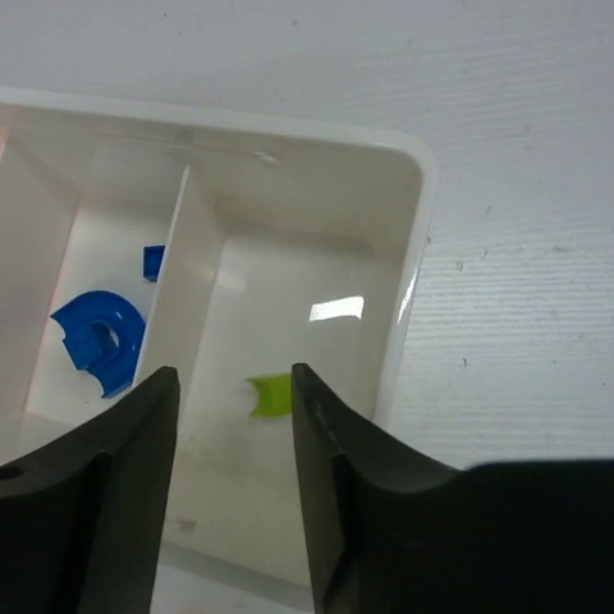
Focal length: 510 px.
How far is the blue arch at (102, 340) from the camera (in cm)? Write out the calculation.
Physical span ≈ 4.0 cm
Edge pixels: (72, 361), (141, 315)
Apparent span = √((141 - 72)² + (361 - 315)²) = 83 px
Distance = focal length × physical span / apparent span = 510 × 4.0 / 83 = 24.6 cm
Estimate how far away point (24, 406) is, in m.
0.264
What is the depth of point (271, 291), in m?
0.246
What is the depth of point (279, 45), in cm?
26.9
